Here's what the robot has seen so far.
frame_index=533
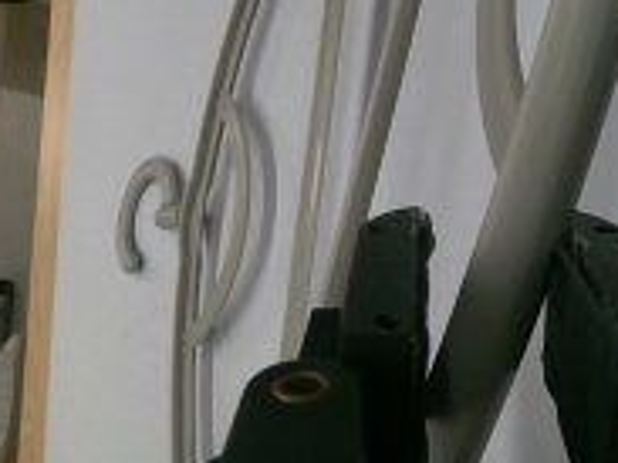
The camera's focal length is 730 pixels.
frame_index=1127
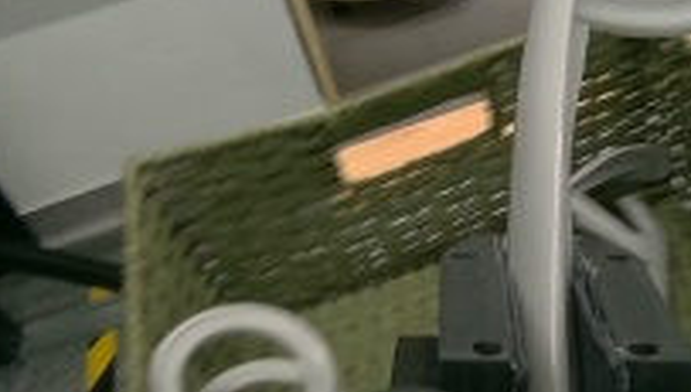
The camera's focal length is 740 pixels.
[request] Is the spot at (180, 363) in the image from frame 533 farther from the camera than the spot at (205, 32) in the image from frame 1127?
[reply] Nope
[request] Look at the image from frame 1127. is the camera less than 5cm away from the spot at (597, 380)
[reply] Nope
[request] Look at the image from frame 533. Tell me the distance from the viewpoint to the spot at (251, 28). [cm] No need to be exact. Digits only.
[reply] 35
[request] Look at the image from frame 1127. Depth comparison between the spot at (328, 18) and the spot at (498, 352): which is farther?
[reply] spot at (328, 18)
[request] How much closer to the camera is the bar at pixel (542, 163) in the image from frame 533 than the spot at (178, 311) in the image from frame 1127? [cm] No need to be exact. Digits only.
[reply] 24
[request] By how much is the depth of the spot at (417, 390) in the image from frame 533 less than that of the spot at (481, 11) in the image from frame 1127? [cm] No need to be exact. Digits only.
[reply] 174
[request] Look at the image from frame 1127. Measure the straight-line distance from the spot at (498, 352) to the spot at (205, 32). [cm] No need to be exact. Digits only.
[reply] 140
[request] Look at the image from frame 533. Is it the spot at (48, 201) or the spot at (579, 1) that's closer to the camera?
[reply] spot at (579, 1)
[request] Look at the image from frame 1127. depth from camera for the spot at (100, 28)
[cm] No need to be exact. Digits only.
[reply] 137
